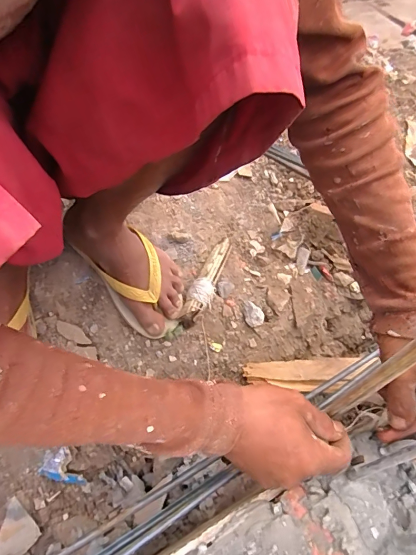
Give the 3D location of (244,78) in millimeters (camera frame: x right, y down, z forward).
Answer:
(15, -81, 154)

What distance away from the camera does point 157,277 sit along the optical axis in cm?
54.2

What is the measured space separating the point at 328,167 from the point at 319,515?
0.30 m

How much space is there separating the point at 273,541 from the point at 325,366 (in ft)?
1.00

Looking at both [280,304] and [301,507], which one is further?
[280,304]

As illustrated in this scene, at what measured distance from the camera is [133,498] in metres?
0.52

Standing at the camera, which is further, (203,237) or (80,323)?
(203,237)

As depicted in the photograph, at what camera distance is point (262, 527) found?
1.014ft

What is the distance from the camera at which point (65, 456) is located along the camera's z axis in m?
0.50

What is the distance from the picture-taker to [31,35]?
240mm

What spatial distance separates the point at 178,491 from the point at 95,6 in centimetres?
50.9

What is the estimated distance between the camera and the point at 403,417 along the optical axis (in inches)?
12.90

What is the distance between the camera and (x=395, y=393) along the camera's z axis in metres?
0.32

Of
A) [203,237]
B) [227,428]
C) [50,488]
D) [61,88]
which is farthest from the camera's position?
[203,237]

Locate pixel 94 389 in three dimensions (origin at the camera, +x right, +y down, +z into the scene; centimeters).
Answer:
(-8.1, 8.0, 27.3)

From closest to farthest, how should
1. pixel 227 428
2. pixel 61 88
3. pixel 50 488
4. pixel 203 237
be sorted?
pixel 61 88 → pixel 227 428 → pixel 50 488 → pixel 203 237

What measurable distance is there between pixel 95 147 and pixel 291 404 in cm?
25.5

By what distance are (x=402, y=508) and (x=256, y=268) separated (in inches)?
15.41

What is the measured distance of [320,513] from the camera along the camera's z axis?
31.7cm

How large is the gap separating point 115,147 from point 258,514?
31.2cm

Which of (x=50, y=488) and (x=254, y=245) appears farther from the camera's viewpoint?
(x=254, y=245)

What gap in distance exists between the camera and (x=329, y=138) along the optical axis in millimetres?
333

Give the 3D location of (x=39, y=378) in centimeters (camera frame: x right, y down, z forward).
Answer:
(-11.3, 6.8, 25.6)
